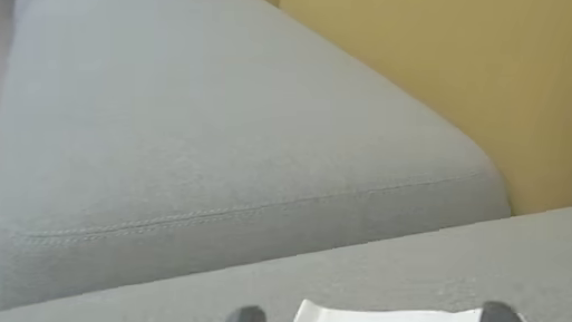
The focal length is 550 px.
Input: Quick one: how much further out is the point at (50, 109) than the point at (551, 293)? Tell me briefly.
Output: Close to 35.8 centimeters.
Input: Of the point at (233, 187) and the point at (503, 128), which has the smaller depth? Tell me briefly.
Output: That would be the point at (233, 187).
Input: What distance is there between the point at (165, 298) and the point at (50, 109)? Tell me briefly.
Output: About 40.9 centimeters.
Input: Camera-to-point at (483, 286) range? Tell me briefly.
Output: Somewhere near 33.5 centimeters.
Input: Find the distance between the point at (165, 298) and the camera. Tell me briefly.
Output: It's roughly 34.6 centimeters from the lens.
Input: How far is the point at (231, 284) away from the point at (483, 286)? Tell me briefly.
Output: Close to 16.6 centimeters.
